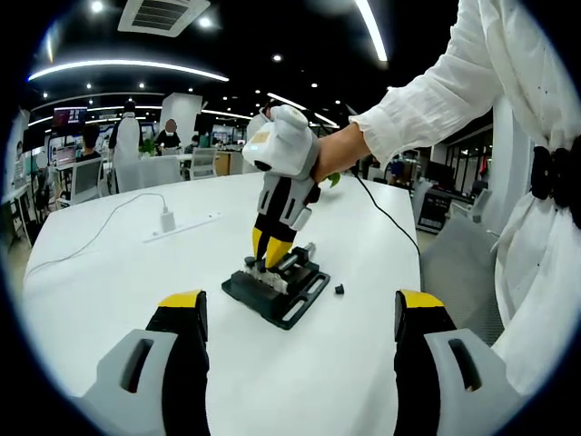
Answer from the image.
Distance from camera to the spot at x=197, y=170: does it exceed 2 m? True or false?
True
